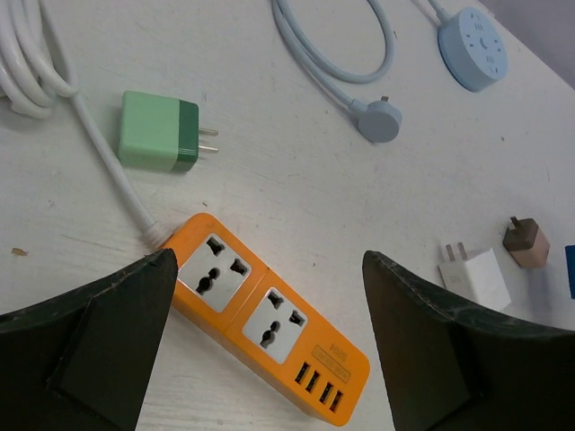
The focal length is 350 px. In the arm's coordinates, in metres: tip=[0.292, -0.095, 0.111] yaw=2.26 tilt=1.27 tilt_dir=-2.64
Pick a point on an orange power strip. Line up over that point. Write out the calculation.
Orange power strip: at (228, 292)
Spot straight below the gripper: (214, 278)
Offset right in the picture ≈ 0.009 m
Offset up in the picture ≈ -0.008 m
Picture right, in the arm's axes = (cos(yaw), sin(yaw)) = (cos(2.26), sin(2.26)) = (-0.636, 0.772)
Picture up, in the arm's axes = (-sin(yaw), cos(yaw)) = (-0.772, -0.636)
Move = offset right × picture right + offset up × picture up = 0.009 × (-0.636, 0.772) + (-0.008) × (-0.772, -0.636) = (0.000, 0.012) m
New position = tip + move = (0.292, -0.095) + (0.000, 0.012) = (0.292, -0.083) m
Distance to move = √(0.000² + 0.012²) = 0.012 m
Lined up already (within 0.02 m)? 0.012 < 0.02, so yes
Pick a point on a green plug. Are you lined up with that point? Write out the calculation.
Green plug: at (160, 134)
Spot straight below the gripper: (214, 278)
Offset right in the picture ≈ -0.039 m
Offset up in the picture ≈ 0.081 m
Picture right, in the arm's axes = (cos(yaw), sin(yaw)) = (cos(2.26), sin(2.26)) = (-0.636, 0.772)
Picture up, in the arm's axes = (-sin(yaw), cos(yaw)) = (-0.772, -0.636)
Move = offset right × picture right + offset up × picture up = -0.039 × (-0.636, 0.772) + 0.081 × (-0.772, -0.636) = (-0.038, -0.082) m
New position = tip + move = (0.292, -0.095) + (-0.038, -0.082) = (0.254, -0.177) m
Distance to move = √((-0.038)² + (-0.082)²) = 0.090 m
Lined up (within 0.02 m)? 0.090 ≥ 0.02, so no
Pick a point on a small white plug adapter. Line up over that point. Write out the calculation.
Small white plug adapter: at (472, 274)
Spot straight below the gripper: (214, 278)
Offset right in the picture ≈ 0.241 m
Offset up in the picture ≈ 0.024 m
Picture right, in the arm's axes = (cos(yaw), sin(yaw)) = (cos(2.26), sin(2.26)) = (-0.636, 0.772)
Picture up, in the arm's axes = (-sin(yaw), cos(yaw)) = (-0.772, -0.636)
Move = offset right × picture right + offset up × picture up = 0.241 × (-0.636, 0.772) + 0.024 × (-0.772, -0.636) = (-0.172, 0.171) m
New position = tip + move = (0.292, -0.095) + (-0.172, 0.171) = (0.120, 0.076) m
Distance to move = √((-0.172)² + 0.171²) = 0.243 m
Lined up already (within 0.02 m)? 0.243 ≥ 0.02, so no
